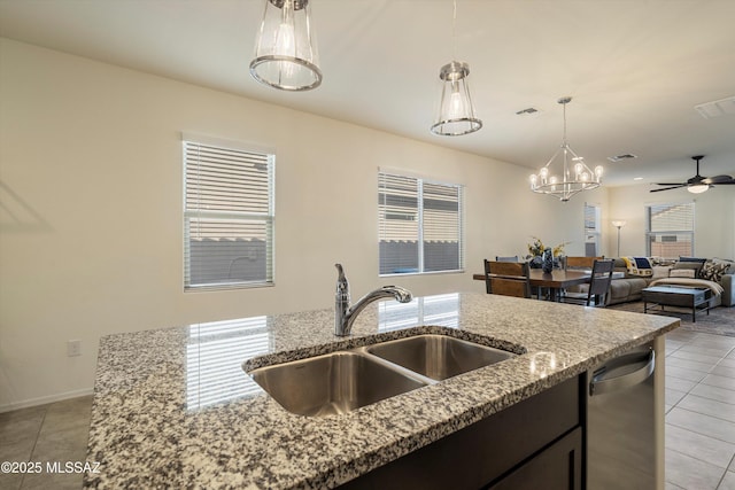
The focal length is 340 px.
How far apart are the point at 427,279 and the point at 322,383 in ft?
12.6

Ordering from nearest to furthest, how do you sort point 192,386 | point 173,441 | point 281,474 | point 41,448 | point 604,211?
point 281,474
point 173,441
point 192,386
point 41,448
point 604,211

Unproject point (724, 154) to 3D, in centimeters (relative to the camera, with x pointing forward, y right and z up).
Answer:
(541, 569, 145)

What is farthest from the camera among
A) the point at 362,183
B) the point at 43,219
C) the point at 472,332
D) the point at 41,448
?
the point at 362,183

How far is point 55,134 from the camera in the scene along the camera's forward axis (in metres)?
2.57

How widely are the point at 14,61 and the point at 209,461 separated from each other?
3443 millimetres

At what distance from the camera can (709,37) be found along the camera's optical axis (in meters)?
2.35

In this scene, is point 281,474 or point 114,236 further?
point 114,236

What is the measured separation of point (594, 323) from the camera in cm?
133

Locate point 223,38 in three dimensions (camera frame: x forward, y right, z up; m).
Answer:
(2.40, -1.02, 1.46)

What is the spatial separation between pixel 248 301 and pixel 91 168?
5.50ft

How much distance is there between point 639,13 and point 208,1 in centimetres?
264

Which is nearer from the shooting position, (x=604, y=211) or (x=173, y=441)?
(x=173, y=441)

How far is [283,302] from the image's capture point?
140 inches

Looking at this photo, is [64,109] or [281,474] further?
[64,109]

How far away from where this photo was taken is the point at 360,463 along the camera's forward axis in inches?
19.6

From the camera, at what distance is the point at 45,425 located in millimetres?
2234

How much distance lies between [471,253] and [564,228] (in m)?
3.18

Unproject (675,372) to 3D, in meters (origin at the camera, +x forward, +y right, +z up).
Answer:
(3.09, 2.81, -1.16)

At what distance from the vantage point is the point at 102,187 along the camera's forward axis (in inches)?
107

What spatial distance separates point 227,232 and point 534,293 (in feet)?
11.2

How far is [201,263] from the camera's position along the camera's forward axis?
317cm

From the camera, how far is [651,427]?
125 cm
